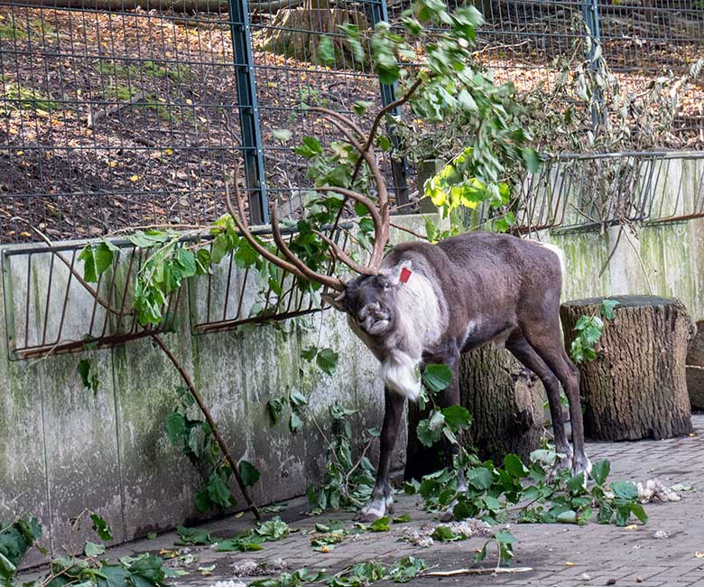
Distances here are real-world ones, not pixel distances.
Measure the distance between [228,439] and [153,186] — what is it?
269cm

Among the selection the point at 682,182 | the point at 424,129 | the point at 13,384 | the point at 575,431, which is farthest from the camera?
the point at 682,182

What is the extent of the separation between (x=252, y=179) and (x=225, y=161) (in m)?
0.60

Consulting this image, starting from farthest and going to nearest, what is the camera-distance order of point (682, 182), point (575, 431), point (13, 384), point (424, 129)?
point (682, 182) → point (424, 129) → point (575, 431) → point (13, 384)

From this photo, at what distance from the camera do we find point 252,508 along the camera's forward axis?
47.5 ft

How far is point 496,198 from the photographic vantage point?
629 inches

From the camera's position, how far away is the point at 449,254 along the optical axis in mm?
15440

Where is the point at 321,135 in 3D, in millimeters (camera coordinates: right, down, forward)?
(-233, -1221, 18429)

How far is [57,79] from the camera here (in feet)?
60.3

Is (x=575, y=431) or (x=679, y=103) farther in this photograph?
(x=679, y=103)

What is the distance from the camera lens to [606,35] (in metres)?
23.4

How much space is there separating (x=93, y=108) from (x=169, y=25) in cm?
103

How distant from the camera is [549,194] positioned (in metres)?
20.1

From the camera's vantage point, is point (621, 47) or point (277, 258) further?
point (621, 47)

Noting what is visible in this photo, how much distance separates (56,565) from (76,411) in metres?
1.90

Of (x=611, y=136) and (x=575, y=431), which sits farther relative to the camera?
(x=611, y=136)

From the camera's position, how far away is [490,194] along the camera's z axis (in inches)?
625

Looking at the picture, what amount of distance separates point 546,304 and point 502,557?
4811mm

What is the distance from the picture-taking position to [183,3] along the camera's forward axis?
16047 mm

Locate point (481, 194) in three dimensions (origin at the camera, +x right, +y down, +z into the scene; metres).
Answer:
(0.87, -0.66, 16.03)

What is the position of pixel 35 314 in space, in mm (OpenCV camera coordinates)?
(-1680, 113, 12696)

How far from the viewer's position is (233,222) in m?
13.7

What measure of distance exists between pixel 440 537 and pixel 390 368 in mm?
1661
